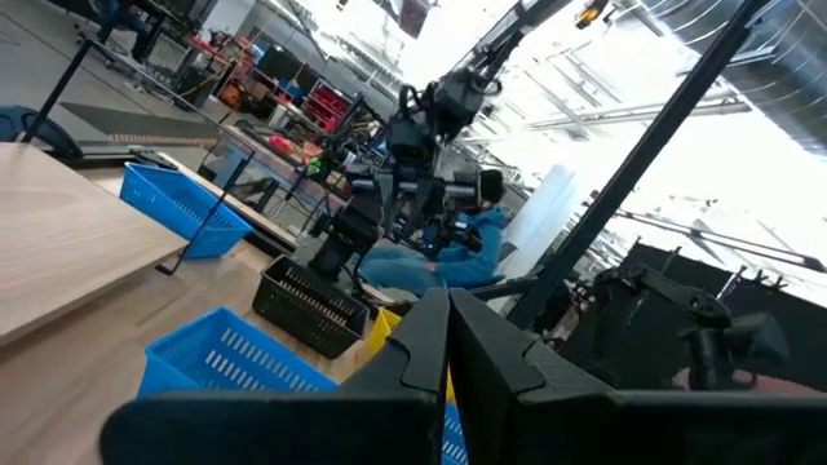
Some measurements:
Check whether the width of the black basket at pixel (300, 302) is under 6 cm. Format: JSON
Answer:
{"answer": false}
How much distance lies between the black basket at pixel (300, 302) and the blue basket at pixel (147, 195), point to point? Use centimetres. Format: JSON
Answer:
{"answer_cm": 23.8}
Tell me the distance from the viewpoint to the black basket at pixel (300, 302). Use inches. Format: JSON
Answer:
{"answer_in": 21.2}
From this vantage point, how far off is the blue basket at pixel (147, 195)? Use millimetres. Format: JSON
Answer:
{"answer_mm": 530}
